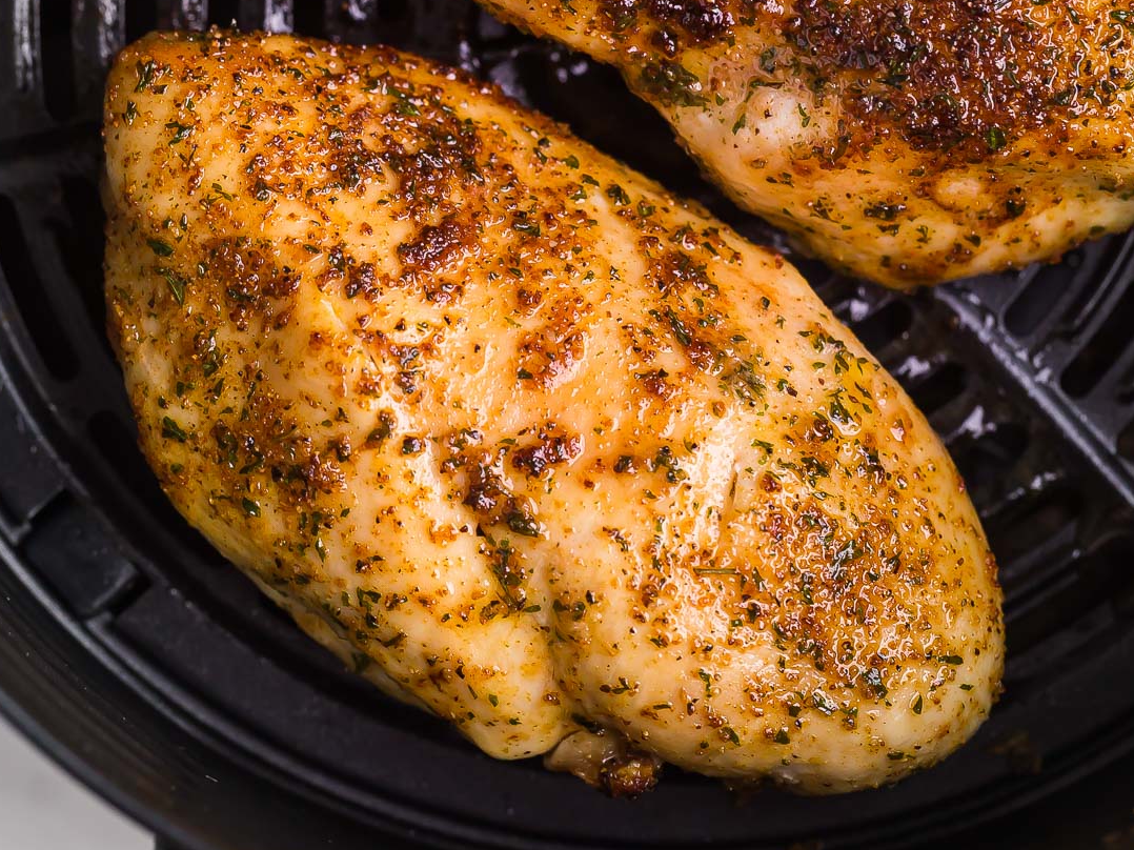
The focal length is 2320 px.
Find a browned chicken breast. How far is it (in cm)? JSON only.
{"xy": [530, 428], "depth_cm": 34.9}
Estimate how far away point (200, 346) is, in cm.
35.4
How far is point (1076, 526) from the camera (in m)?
0.407
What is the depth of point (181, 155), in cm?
35.5
